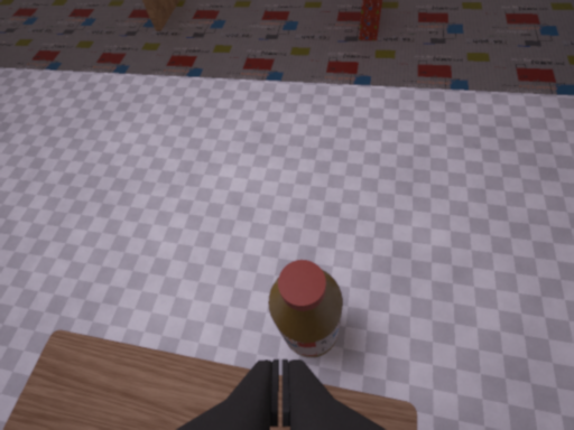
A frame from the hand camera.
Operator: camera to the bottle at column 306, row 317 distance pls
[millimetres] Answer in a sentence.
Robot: From the lens, the bottle at column 306, row 317 is about 223 mm away.
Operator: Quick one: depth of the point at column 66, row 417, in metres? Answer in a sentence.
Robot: The estimated depth of the point at column 66, row 417 from the camera is 0.313 m.
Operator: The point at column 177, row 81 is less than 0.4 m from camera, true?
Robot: no
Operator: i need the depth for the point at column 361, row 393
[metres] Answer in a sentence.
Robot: The range from the camera to the point at column 361, row 393 is 0.299 m.
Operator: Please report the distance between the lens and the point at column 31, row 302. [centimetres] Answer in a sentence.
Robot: The point at column 31, row 302 sits 37.4 cm from the camera.
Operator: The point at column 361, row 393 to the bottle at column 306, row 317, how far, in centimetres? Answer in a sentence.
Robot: The actual distance between the point at column 361, row 393 and the bottle at column 306, row 317 is close to 13.0 cm.
